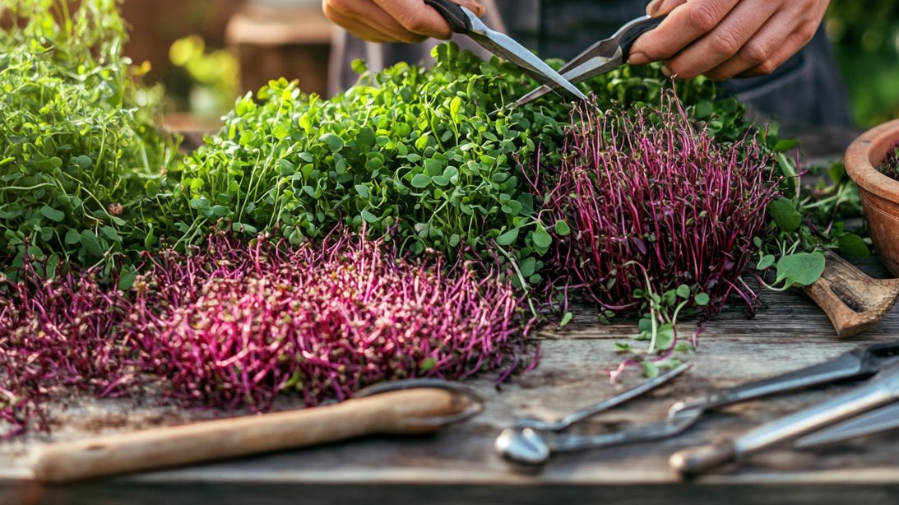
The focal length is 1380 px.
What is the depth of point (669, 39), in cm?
66.9
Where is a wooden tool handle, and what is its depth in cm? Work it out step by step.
Location: (244, 434)
Opposite edges: (31, 465), (466, 400)
Size in pixels = √((466 − 31)² + (465 − 400)²) = 440 px
Real size ≈ 17.0 cm
Distance from the camera = focal length × real size / size in pixels = 1380 × 17.0 / 440 = 53.3 cm
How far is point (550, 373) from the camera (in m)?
0.591
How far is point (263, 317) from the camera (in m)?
0.575
